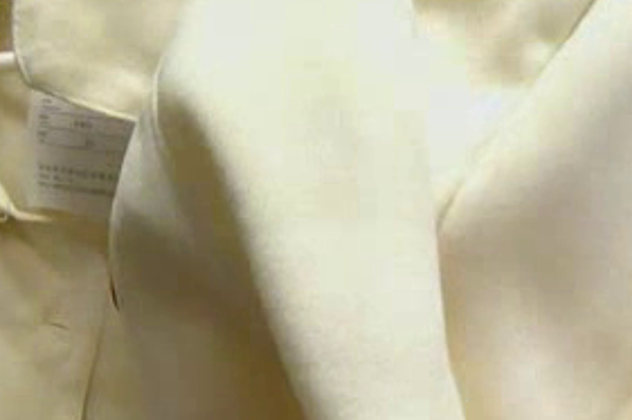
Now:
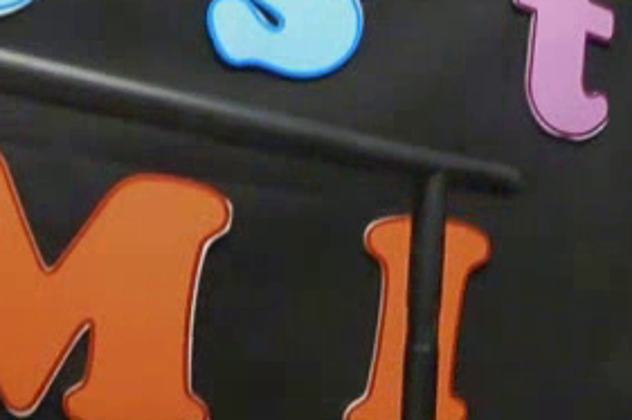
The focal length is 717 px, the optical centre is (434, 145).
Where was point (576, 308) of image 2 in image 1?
out of view
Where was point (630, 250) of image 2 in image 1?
out of view
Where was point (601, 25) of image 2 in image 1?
out of view
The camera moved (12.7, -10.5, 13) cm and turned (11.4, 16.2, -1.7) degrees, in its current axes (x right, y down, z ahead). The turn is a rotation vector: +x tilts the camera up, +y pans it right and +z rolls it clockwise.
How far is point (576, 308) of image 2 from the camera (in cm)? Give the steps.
Same point in image 1: out of view, so can't triangulate
Depth: about 94.0 cm
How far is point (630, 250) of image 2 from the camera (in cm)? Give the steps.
Same point in image 1: out of view, so can't triangulate
Depth: about 100.3 cm
